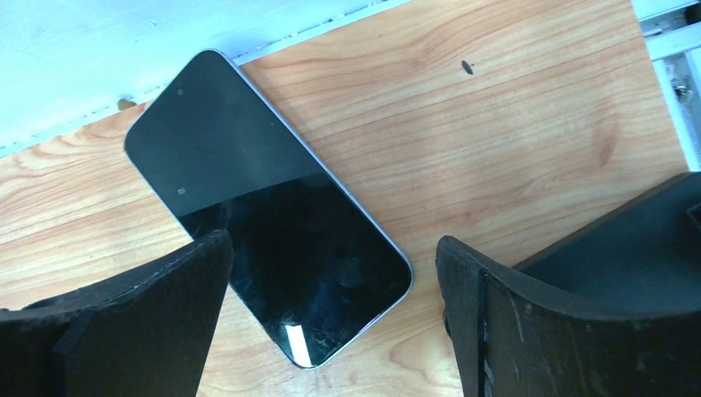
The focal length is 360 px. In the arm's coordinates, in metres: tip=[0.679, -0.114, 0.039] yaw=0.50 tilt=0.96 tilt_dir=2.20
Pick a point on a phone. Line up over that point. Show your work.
Phone: at (232, 169)
Spot straight below the gripper: (335, 238)
Offset right in the image ≈ -0.049 m
Offset up in the image ≈ 0.032 m
Image right, in the arm's axes = (cos(yaw), sin(yaw)) = (cos(0.50), sin(0.50)) = (0.878, 0.479)
Image up, in the arm's axes = (-sin(yaw), cos(yaw)) = (-0.479, 0.878)
Move = offset right × image right + offset up × image up = -0.049 × (0.878, 0.479) + 0.032 × (-0.479, 0.878) = (-0.058, 0.005) m
Goal = tip + move = (0.679, -0.114) + (-0.058, 0.005) = (0.621, -0.109) m
Distance to move = √((-0.058)² + 0.005²) = 0.058 m
Lined up before moving (within 0.02 m)? 0.058 ≥ 0.02, so no
